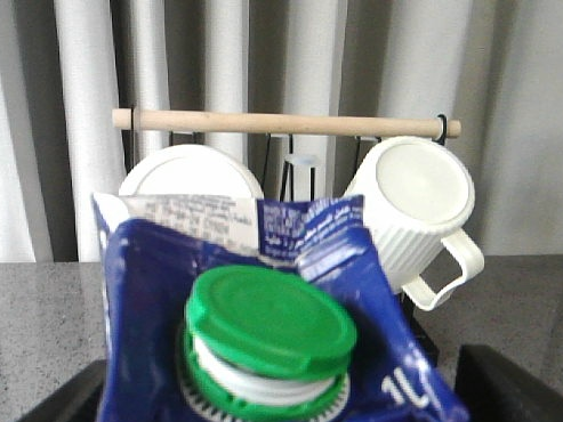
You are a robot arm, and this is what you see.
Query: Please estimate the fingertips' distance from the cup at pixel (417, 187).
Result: The distance from the fingertips to the cup at pixel (417, 187) is 262 mm.
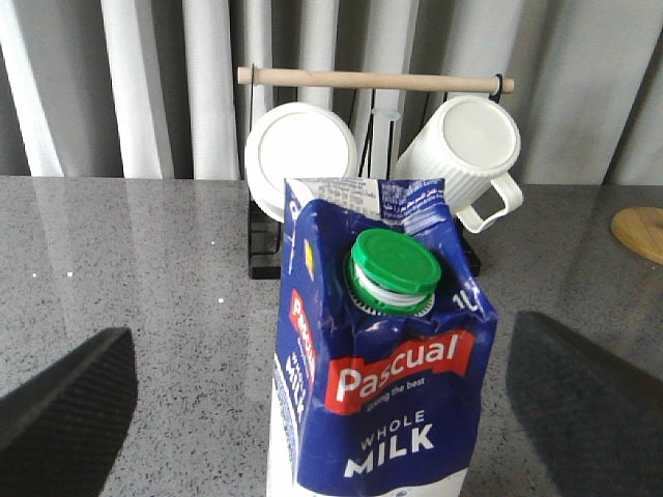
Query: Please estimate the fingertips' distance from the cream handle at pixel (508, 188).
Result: The distance from the fingertips to the cream handle at pixel (508, 188) is 334 mm.
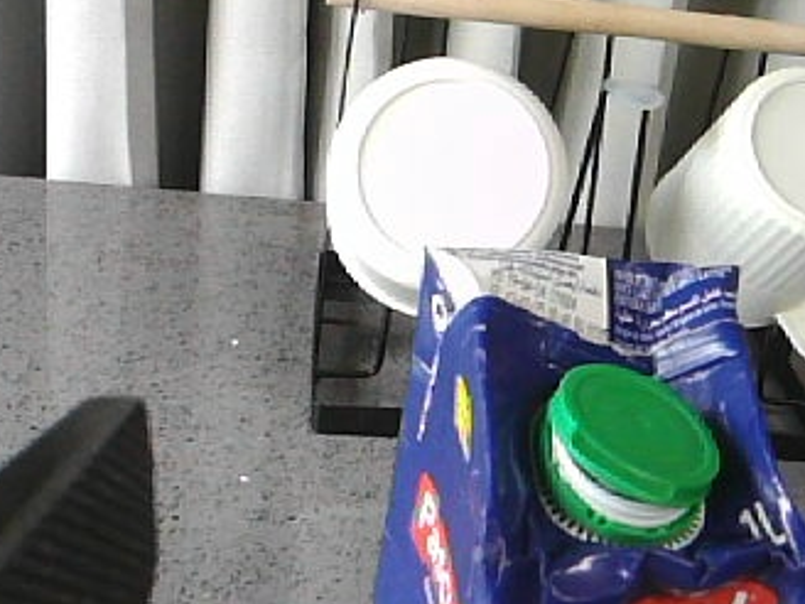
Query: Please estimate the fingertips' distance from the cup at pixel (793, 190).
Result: The distance from the fingertips to the cup at pixel (793, 190) is 351 mm.
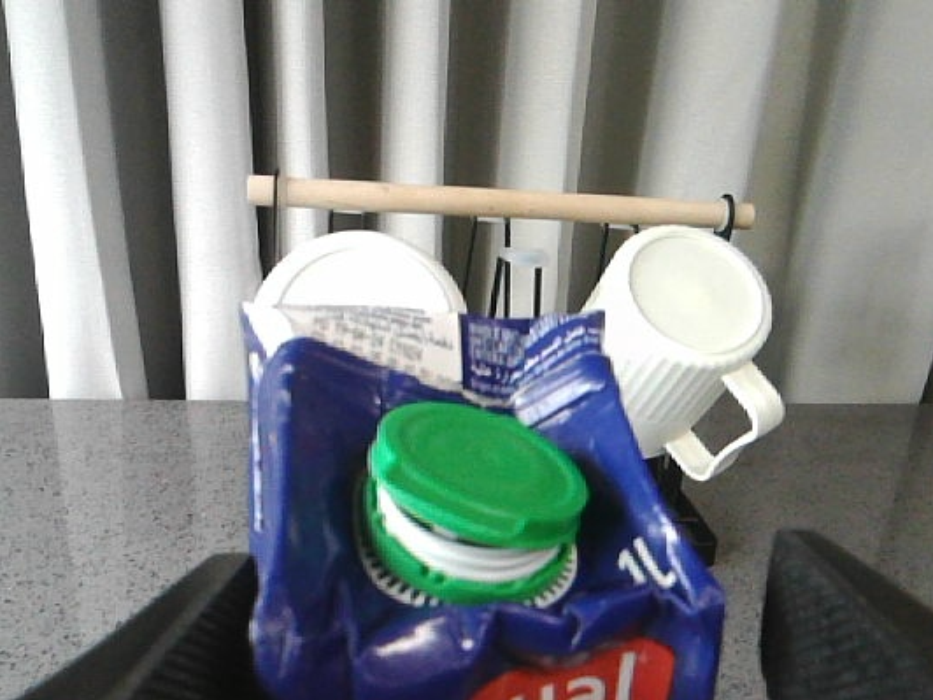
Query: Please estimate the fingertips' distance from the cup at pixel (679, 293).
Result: The distance from the fingertips to the cup at pixel (679, 293) is 280 mm.
